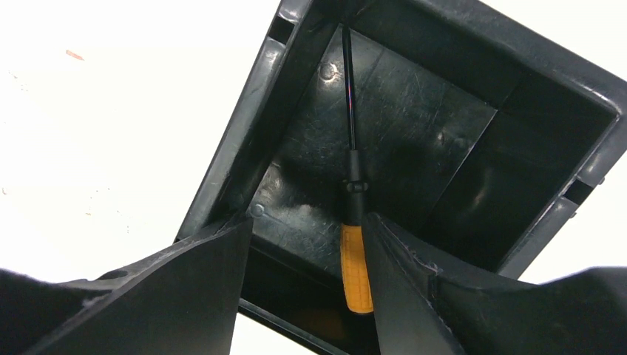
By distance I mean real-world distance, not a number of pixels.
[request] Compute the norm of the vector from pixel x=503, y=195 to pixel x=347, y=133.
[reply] 8.3cm
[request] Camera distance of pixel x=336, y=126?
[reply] 18.0cm
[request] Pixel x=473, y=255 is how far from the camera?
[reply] 13.4cm
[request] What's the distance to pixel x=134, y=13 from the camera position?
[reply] 17.8cm
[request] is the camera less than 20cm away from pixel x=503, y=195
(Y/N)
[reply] Y
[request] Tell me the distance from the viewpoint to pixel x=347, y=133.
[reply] 17.9cm
